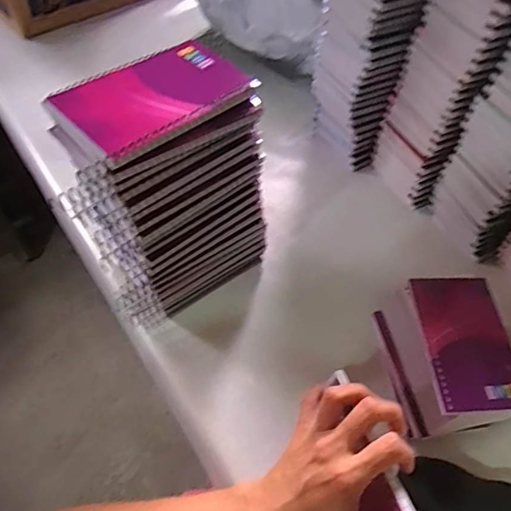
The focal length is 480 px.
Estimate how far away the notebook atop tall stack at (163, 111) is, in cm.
34.9
